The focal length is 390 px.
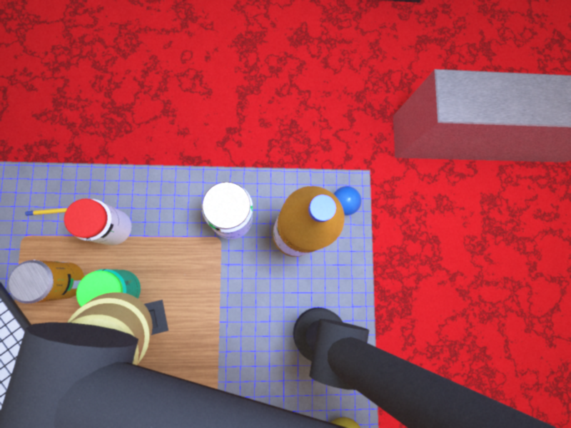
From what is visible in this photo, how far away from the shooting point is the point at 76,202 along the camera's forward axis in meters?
0.603

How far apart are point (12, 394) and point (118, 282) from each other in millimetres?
389

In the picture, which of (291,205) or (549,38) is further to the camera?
(549,38)

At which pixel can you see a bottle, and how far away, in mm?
(308, 221), 477 mm

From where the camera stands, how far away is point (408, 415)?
0.337m

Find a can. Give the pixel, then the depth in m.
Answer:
[44, 281], 0.591 m

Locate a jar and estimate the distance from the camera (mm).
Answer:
[228,210], 603 mm

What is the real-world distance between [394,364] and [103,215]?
18.62 inches

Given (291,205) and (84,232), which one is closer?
(291,205)

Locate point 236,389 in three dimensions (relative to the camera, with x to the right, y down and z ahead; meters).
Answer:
(-0.089, 0.319, 0.705)

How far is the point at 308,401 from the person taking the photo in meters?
0.712

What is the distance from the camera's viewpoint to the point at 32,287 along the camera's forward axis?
1.931 ft

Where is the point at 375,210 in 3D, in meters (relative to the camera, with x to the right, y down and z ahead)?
(0.352, -0.013, 1.508)

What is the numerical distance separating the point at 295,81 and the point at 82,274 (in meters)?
1.151

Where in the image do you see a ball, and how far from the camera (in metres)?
(348, 199), 0.719 metres

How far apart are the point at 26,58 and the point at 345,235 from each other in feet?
4.826

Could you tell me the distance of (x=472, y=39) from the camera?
165.9cm

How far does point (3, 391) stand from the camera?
2.159 ft

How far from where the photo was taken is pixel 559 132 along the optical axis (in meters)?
1.262

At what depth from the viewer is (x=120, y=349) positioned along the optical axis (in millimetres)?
256

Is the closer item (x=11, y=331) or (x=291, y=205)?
(x=291, y=205)
